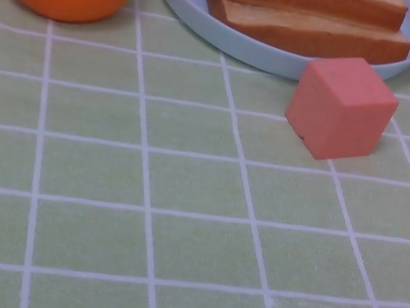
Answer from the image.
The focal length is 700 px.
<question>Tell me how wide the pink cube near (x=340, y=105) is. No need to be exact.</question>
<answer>Approx. 48 millimeters.</answer>
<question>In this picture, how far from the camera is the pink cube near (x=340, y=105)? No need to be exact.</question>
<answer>Approx. 332 millimeters.</answer>
